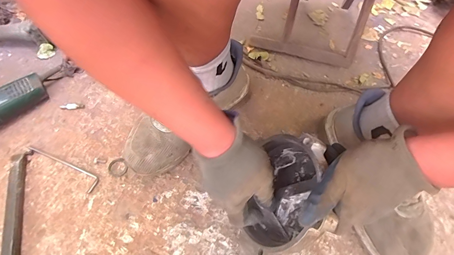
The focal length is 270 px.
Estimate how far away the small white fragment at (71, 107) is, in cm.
58.1
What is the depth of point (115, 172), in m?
0.514
